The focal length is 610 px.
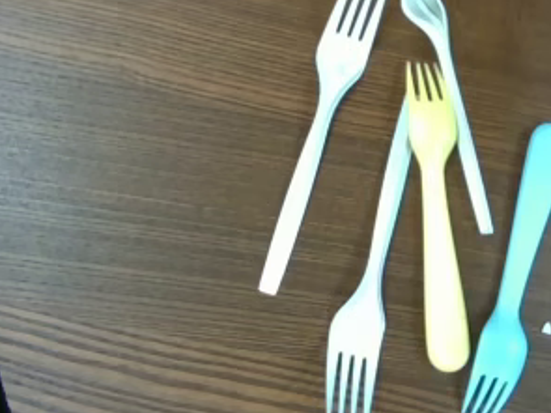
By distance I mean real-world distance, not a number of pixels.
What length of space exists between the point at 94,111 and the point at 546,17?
0.246 meters

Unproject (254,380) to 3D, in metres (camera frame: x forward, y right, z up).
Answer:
(0.298, -0.010, -0.084)

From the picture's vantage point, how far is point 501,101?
0.317 meters

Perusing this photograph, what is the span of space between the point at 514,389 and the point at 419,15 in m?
0.199

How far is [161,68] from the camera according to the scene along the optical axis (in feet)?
1.016

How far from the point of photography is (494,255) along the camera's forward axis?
30.9 cm

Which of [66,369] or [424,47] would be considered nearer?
[66,369]

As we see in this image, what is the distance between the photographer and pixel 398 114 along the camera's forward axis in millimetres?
313

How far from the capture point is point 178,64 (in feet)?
1.018

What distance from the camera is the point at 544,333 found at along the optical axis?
30.7cm

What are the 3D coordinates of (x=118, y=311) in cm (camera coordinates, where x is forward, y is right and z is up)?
(29.8, -7.5, -5.0)

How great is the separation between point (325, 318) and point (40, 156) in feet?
0.534

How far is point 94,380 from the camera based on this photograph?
0.969 ft

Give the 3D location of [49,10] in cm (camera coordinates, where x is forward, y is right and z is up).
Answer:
(31.0, -11.6, 10.1)

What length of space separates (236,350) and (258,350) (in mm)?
11

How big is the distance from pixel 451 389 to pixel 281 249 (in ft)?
0.359

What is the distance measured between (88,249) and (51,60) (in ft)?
0.320

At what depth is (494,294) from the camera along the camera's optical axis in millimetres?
308

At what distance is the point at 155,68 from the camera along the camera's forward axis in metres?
0.310
